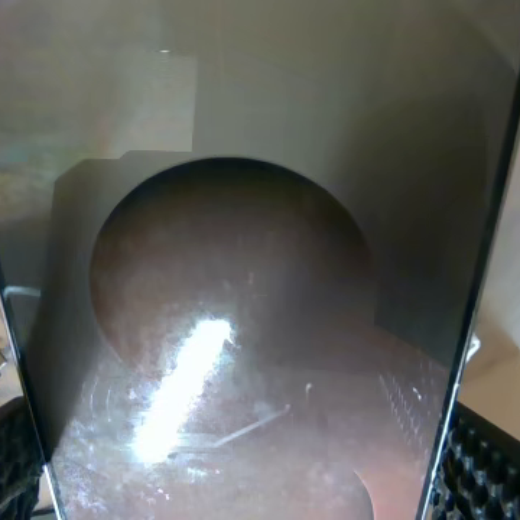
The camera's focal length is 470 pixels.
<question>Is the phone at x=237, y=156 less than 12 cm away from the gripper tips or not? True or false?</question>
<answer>true</answer>
